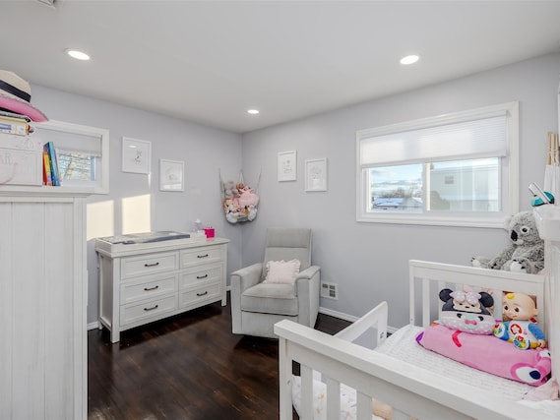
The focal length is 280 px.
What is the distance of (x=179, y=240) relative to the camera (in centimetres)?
319

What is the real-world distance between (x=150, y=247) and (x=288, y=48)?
225 cm

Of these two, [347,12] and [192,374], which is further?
[192,374]

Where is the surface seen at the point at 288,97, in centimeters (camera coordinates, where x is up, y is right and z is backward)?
(117, 9, -293)

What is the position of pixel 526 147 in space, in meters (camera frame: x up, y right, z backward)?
(0.48, 1.89, -2.15)

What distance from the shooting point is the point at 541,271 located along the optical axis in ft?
5.66

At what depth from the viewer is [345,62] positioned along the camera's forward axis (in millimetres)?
2194

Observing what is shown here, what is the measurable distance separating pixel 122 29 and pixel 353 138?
2.27 metres

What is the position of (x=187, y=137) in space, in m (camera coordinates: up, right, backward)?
(0.97, -1.22, -3.76)

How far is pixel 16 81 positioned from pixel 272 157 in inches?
117

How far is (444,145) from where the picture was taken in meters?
2.55

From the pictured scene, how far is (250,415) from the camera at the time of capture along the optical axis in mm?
1725

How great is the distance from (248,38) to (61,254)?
1.66 meters

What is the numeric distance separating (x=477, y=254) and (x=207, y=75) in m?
2.75

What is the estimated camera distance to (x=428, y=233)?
261 cm

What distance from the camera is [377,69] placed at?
230cm

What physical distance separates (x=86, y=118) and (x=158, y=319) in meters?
2.21

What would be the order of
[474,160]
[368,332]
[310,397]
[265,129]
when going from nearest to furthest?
[310,397]
[368,332]
[474,160]
[265,129]

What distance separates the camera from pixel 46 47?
200 centimetres

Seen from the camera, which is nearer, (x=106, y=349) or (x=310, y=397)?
(x=310, y=397)

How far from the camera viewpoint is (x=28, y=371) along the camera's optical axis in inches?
44.8

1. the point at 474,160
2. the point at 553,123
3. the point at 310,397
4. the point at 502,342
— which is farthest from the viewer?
the point at 474,160

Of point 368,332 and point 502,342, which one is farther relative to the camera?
point 368,332
